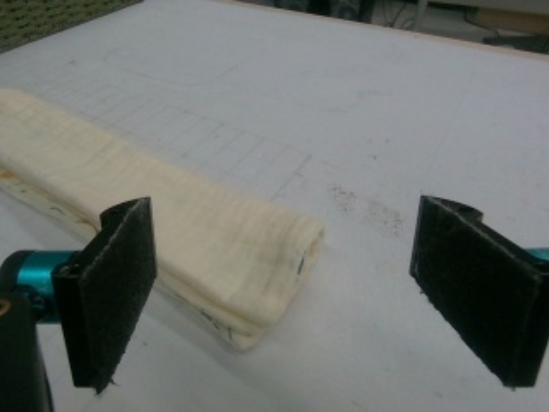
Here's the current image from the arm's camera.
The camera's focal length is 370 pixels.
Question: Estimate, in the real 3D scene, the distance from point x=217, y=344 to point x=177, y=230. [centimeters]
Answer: Roughly 6.0 cm.

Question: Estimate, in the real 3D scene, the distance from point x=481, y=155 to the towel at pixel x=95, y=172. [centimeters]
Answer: Roughly 26.2 cm.

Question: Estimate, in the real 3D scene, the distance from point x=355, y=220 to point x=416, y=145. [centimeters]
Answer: Roughly 9.6 cm.

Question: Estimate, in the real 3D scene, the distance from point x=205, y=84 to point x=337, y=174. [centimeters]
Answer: Roughly 16.9 cm.

